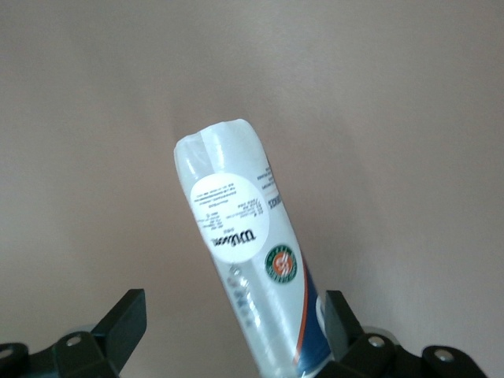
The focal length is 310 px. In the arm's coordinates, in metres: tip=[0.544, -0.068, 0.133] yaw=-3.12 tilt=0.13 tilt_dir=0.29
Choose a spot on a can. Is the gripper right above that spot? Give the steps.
Can: pixel (245, 261)
Going straight down, the gripper lands at: (252, 264)
Offset right in the picture: about -0.005 m
Offset up in the picture: about 0.003 m
Picture right, in the arm's axes = (cos(yaw), sin(yaw)) = (cos(-3.12), sin(-3.12)) = (-1.000, -0.022)
Picture up, in the arm's axes = (-sin(yaw), cos(yaw)) = (0.022, -1.000)
Move = offset right * picture right + offset up * picture up = -0.005 * (-1.000, -0.022) + 0.003 * (0.022, -1.000) = (0.005, -0.003) m
Target = tip + move = (0.544, -0.068) + (0.005, -0.003) = (0.549, -0.071) m
Distance to move = sqrt(0.005^2 + (-0.003)^2) = 0.006 m
Lined up (within 0.02 m)? 0.006 < 0.02, so yes
